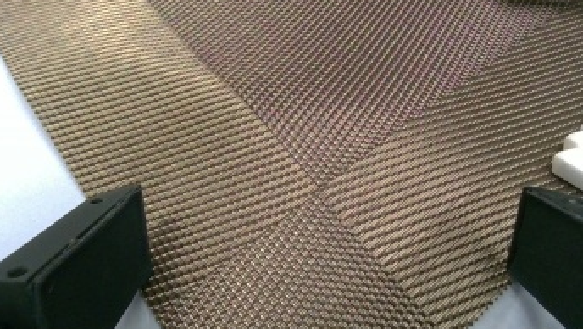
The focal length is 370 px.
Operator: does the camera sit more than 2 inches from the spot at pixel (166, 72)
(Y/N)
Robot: Y.
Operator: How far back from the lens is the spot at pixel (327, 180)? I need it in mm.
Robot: 106 millimetres.
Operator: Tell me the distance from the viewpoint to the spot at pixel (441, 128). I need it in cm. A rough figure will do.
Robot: 12 centimetres.
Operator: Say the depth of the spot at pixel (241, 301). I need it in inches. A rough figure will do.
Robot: 4 inches.
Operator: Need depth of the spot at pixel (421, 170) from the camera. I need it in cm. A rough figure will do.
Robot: 11 centimetres.
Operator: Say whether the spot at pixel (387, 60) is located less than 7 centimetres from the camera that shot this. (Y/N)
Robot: N.
